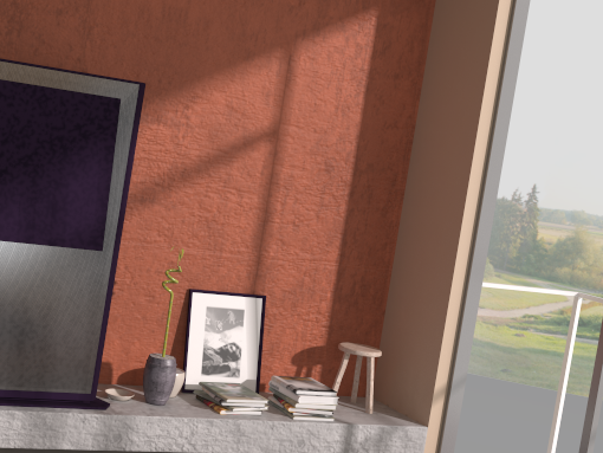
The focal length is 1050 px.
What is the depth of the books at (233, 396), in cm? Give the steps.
Opposite edges: (199, 392), (267, 400)
True size ≈ 35.8 cm
Apparent size = √((267 - 199)² + (400 - 392)²) = 68 px
Distance = focal length · true size / apparent size = 1050 · 35.8 / 68 = 552.8 cm
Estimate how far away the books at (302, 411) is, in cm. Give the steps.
Opposite edges: (269, 403), (333, 416)
True size ≈ 35.3 cm
Apparent size = √((333 - 269)² + (416 - 403)²) = 65 px
Distance = focal length · true size / apparent size = 1050 · 35.3 / 65 = 570.2 cm
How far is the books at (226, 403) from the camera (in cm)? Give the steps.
Opposite edges: (193, 392), (266, 406)
True size ≈ 38.6 cm
Apparent size = √((266 - 193)² + (406 - 392)²) = 74 px
Distance = focal length · true size / apparent size = 1050 · 38.6 / 74 = 547.7 cm
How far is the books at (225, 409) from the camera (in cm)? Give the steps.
Opposite edges: (195, 398), (262, 412)
True size ≈ 35.5 cm
Apparent size = √((262 - 195)² + (412 - 398)²) = 68 px
Distance = focal length · true size / apparent size = 1050 · 35.5 / 68 = 548.2 cm
